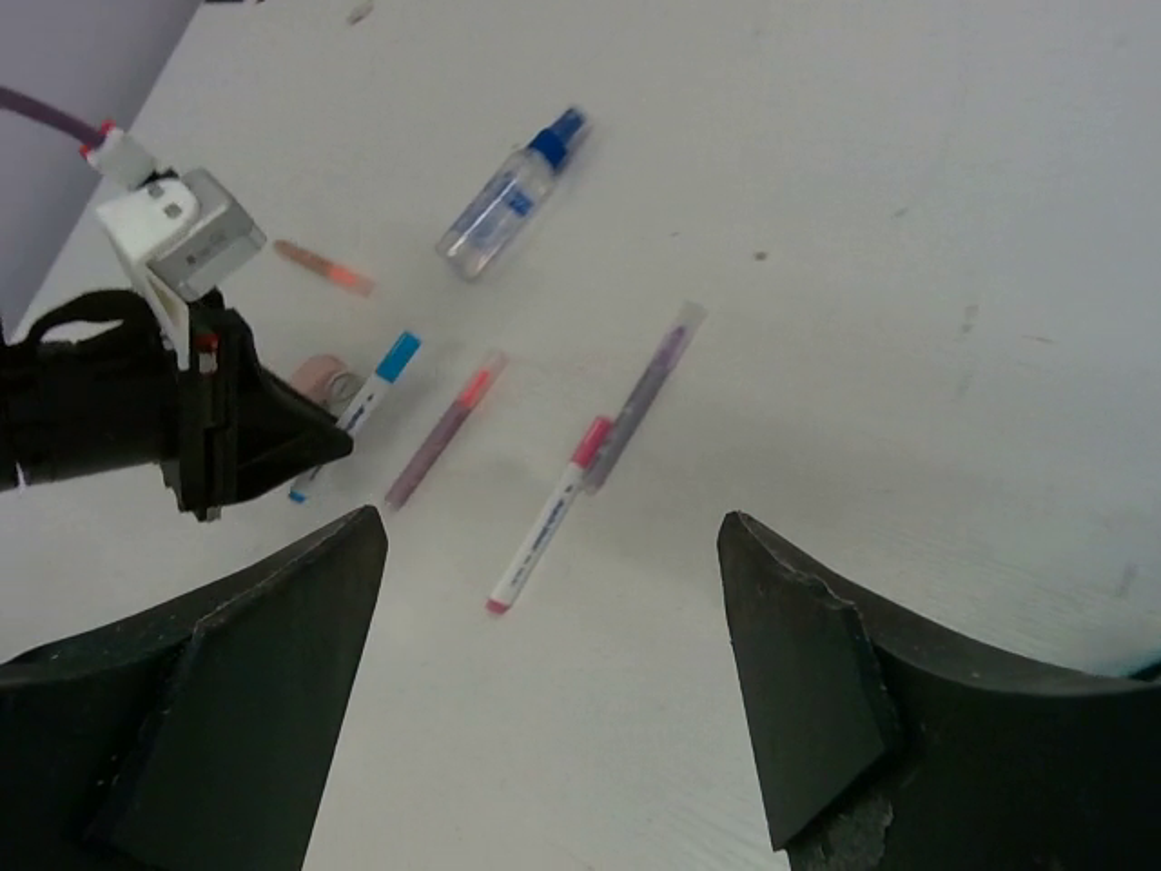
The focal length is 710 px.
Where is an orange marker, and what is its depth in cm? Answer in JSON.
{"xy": [312, 262], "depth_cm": 54.9}
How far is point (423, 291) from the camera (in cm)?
49.2
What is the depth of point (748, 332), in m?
0.384
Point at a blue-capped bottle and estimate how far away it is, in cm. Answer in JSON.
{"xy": [517, 189], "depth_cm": 46.1}
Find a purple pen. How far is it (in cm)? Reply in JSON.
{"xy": [679, 336], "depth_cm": 39.7}
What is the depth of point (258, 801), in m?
0.093
